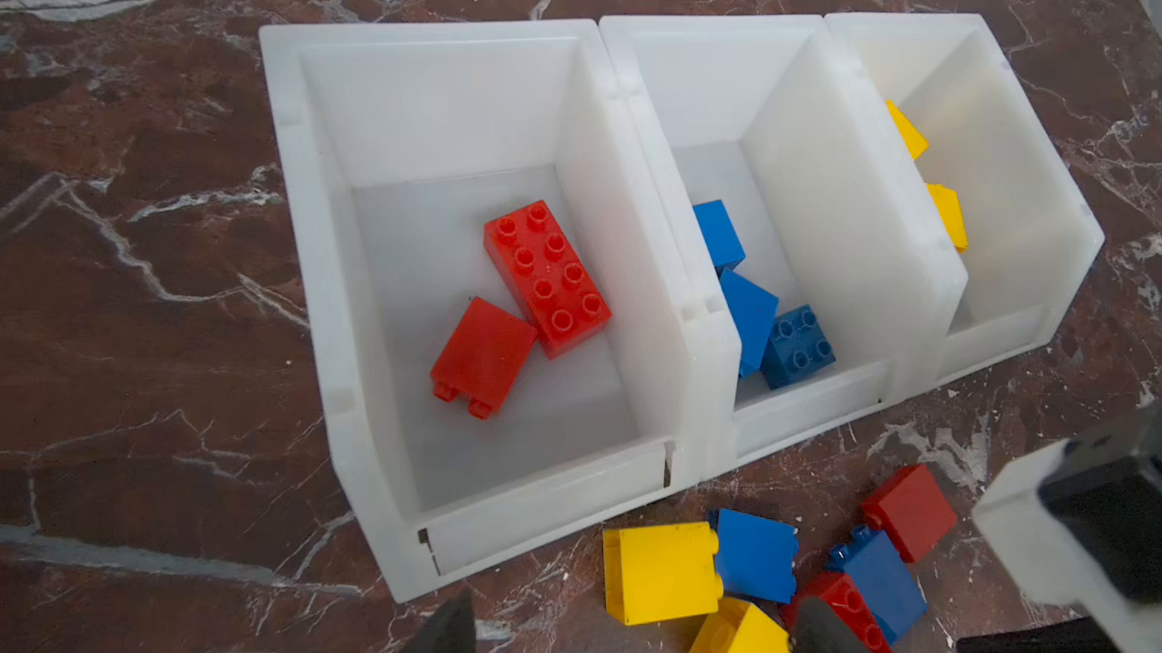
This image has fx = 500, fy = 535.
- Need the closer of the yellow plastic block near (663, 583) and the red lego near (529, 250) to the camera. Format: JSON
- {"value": "yellow plastic block"}
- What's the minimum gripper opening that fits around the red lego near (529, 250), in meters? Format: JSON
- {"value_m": 0.034}
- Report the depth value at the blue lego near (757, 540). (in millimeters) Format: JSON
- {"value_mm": 227}
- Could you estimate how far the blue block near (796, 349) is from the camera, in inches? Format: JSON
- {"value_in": 10.0}
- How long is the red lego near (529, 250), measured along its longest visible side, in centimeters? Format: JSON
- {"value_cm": 6.4}
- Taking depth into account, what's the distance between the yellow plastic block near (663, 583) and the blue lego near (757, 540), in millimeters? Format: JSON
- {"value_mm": 55}
